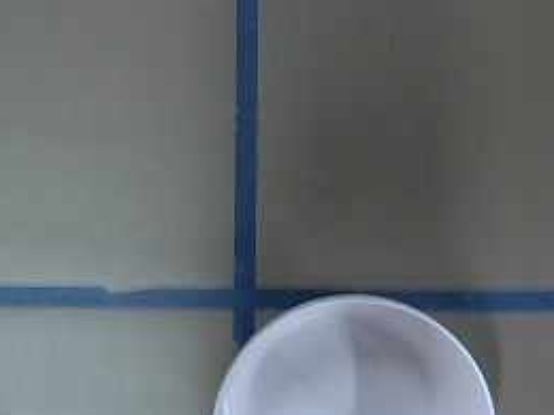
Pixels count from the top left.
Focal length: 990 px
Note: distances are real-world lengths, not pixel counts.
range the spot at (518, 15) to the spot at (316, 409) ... 7.8 inches
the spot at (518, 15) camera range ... 17.9 inches
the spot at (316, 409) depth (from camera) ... 18.0 inches
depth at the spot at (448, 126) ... 18.0 inches
